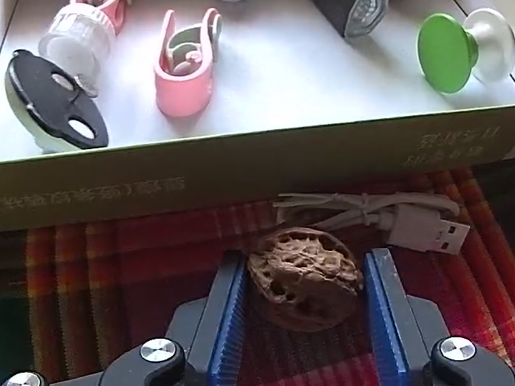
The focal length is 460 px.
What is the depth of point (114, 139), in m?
0.149
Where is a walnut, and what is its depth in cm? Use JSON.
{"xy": [306, 276], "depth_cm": 10.3}
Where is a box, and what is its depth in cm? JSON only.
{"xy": [310, 109], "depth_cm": 17.2}
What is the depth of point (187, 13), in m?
0.196
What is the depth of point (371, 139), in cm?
12.9
